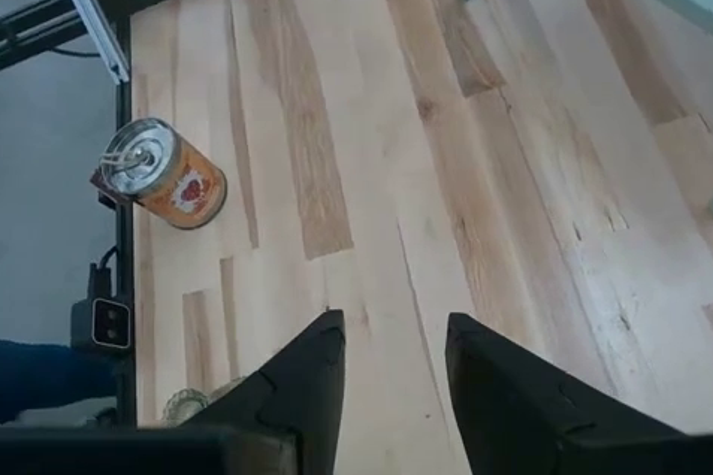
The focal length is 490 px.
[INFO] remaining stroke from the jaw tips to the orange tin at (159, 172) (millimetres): 320
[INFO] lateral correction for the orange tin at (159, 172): left
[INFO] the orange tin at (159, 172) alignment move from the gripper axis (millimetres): left 178, down 29
